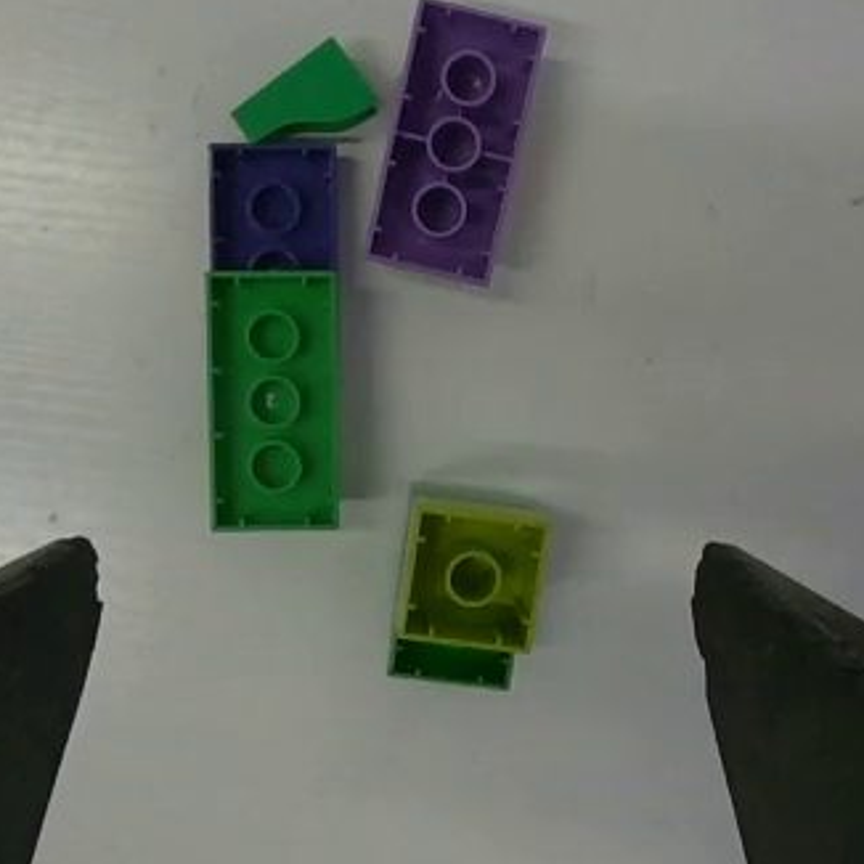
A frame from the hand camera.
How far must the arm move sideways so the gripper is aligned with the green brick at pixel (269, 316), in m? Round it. Estimate: 0.03 m left.
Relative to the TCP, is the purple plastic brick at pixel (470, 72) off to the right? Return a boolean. True
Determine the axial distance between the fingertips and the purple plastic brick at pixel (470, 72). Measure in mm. Roughly 149 mm ahead of the tips.
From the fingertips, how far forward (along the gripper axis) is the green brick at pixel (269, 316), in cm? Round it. Looks like 10 cm.
